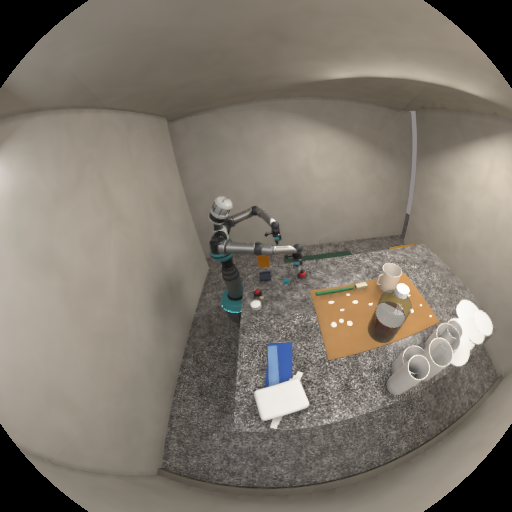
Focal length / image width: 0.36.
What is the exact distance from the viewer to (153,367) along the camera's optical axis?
1153 mm

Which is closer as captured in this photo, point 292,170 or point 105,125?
point 105,125

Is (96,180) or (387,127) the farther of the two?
(387,127)

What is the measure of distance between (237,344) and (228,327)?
254mm

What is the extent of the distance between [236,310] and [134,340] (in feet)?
3.110

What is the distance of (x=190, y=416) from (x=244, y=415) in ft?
3.207

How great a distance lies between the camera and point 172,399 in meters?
1.227

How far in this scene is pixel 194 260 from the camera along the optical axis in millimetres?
2394

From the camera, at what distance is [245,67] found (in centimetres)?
83.5

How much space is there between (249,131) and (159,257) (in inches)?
75.40

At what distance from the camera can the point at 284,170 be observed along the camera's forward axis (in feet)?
7.738

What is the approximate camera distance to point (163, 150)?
167.6cm

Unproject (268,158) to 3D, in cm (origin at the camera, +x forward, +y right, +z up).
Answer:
(226.8, 17.0, 132.8)

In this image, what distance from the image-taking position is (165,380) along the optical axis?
1.241 meters

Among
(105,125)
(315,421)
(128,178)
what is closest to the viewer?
(315,421)

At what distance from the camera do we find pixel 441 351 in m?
0.494

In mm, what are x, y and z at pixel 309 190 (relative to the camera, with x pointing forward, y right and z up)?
(2510, 785, 961)

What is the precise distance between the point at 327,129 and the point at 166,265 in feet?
8.653

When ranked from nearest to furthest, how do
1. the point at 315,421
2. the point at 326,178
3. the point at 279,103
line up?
the point at 315,421
the point at 279,103
the point at 326,178

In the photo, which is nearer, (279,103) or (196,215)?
(279,103)

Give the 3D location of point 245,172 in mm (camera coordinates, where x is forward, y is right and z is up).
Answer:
(2383, -146, 1161)

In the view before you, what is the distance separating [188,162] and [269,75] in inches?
65.33

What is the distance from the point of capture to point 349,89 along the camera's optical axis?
1275 millimetres
